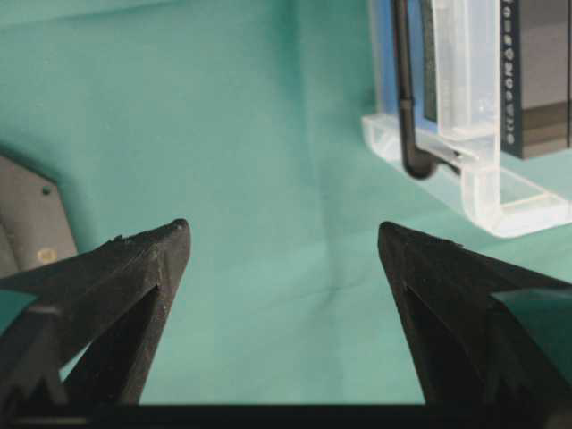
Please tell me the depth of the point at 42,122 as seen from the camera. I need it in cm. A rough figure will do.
37 cm
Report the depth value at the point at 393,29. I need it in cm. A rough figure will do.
32 cm
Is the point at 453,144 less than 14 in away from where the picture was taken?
yes
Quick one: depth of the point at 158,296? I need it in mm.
144 mm
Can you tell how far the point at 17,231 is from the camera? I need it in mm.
385 mm
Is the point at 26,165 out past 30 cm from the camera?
yes
